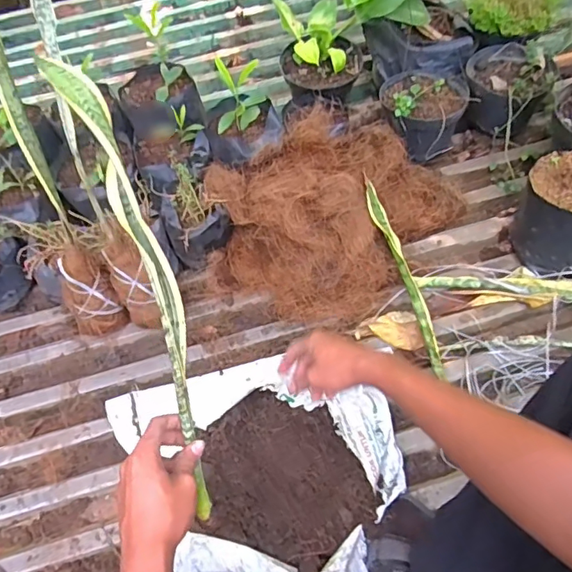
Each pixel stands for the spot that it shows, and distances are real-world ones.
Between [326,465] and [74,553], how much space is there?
15.19 inches

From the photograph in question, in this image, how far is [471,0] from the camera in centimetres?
110.2

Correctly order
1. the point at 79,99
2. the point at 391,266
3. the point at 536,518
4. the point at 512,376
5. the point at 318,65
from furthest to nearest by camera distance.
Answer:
the point at 318,65, the point at 391,266, the point at 512,376, the point at 79,99, the point at 536,518

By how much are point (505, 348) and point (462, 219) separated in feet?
0.96

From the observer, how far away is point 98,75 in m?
1.33

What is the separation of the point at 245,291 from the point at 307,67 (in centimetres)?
50.1

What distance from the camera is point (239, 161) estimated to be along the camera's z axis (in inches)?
37.57

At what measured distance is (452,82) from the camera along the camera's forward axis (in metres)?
1.04

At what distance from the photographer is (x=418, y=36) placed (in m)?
1.12

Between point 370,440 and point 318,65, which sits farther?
point 318,65

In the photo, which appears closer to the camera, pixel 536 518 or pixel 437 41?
pixel 536 518

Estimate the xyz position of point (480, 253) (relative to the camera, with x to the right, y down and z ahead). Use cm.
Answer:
(36.9, -6.1, 96.2)

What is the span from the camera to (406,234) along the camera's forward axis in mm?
931

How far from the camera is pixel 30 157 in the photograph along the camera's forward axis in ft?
2.40

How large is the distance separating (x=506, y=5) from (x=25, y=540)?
1347mm

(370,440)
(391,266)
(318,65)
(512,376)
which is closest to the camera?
(370,440)

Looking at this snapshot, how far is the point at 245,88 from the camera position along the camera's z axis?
1270mm

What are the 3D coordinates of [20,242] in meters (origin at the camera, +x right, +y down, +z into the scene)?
(-0.482, -0.079, 0.922)

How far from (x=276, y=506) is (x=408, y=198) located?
1.916 feet

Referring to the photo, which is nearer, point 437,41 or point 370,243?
point 370,243

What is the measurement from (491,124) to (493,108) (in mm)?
34

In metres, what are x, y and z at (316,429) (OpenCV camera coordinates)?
(0.046, 0.213, 0.750)

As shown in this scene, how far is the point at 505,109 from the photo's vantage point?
0.97 meters
